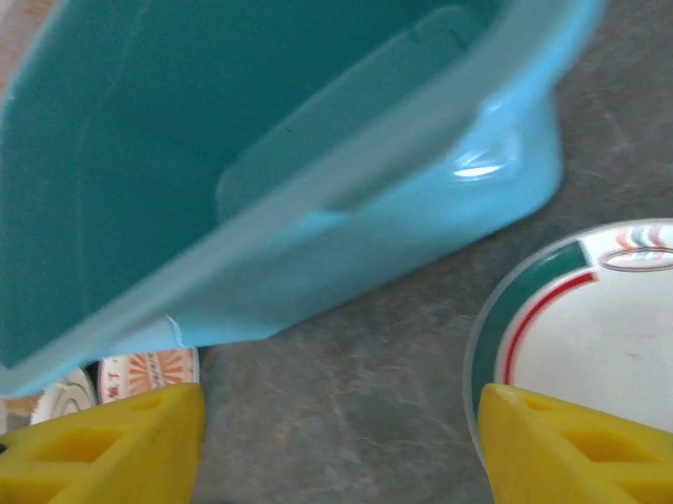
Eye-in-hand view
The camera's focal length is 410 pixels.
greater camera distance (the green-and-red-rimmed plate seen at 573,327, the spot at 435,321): The spot at 435,321
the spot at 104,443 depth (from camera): 7.0 centimeters
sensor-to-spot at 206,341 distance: 28.8 centimeters
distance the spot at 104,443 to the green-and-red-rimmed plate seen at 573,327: 22.9 centimeters
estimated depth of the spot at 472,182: 16.8 centimeters
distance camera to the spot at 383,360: 29.4 centimeters
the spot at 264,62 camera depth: 31.8 centimeters
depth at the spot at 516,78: 9.0 centimeters
